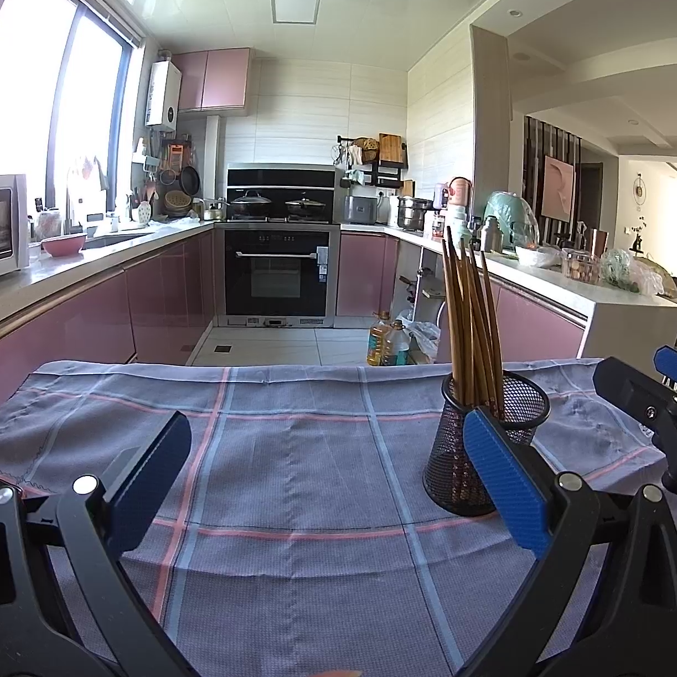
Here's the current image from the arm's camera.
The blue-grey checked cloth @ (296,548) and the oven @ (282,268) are 8 feet apart.
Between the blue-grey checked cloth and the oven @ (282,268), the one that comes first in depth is the blue-grey checked cloth.
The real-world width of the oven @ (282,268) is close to 3 feet.
